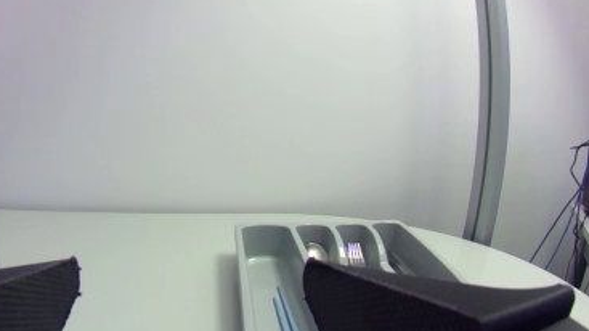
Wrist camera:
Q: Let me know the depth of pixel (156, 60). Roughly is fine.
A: 71 centimeters
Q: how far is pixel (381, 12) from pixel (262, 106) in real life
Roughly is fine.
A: 38 centimeters
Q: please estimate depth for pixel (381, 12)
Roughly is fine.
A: 81 centimeters
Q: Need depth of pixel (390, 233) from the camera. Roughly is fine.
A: 60 centimeters
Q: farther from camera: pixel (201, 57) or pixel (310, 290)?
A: pixel (201, 57)
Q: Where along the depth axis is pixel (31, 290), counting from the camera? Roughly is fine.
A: 6 centimeters
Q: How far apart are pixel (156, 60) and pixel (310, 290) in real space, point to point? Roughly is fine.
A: 72 centimeters
